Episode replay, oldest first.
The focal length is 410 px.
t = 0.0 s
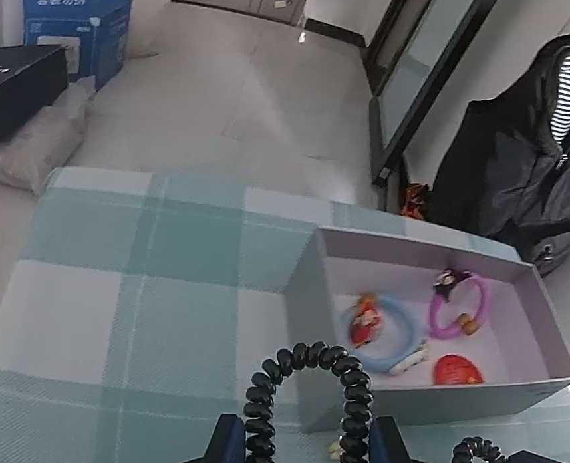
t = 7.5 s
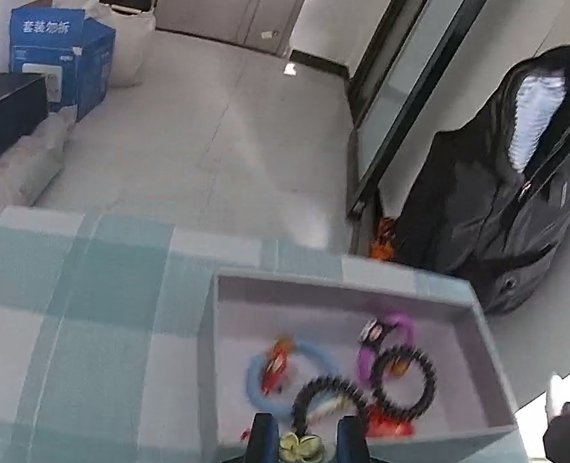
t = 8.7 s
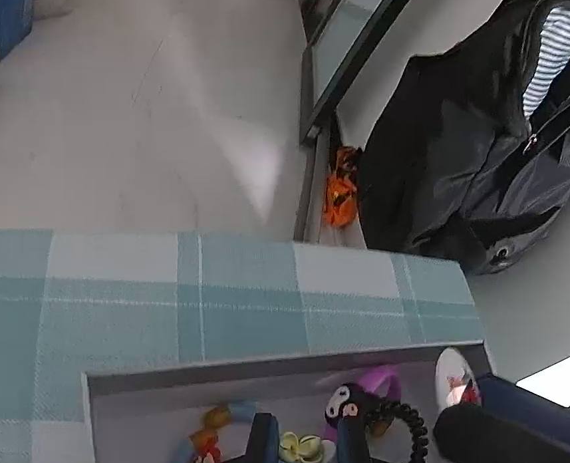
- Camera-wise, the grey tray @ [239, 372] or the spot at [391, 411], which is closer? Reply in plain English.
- the grey tray @ [239, 372]
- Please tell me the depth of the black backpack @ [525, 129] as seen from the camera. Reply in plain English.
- Around 317 millimeters.
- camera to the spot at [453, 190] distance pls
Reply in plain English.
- Maybe 394 millimeters.
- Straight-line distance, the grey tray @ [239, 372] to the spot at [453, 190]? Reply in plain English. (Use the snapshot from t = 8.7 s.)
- Around 330 millimeters, point to point.
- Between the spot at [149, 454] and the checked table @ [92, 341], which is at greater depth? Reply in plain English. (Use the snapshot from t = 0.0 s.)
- The checked table @ [92, 341], it's more distant.
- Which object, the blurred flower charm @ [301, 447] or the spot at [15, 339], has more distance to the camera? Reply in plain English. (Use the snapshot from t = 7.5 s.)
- The spot at [15, 339] is the farther one.
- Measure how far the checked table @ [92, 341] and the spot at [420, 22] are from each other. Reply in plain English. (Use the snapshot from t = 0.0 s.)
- It comes to 1433 millimeters.
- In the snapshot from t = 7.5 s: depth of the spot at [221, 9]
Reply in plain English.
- The spot at [221, 9] sits about 2100 millimeters away.
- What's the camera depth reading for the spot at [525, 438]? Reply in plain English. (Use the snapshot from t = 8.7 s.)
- Its depth is about 82 millimeters.
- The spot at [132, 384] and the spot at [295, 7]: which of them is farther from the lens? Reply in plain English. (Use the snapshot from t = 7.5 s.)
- Probably the spot at [295, 7].
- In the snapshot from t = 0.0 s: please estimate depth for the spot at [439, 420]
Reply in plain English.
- 221 millimeters, roughly.
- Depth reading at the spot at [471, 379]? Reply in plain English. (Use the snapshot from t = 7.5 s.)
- The camera is 245 millimeters from the spot at [471, 379].
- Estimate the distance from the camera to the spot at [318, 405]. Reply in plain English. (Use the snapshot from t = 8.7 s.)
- Estimated at 188 millimeters.
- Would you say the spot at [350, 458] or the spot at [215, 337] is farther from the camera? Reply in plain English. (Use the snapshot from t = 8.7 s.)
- It's the spot at [215, 337].
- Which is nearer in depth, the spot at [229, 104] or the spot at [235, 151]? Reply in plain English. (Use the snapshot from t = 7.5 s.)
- The spot at [235, 151] is closer to the camera.
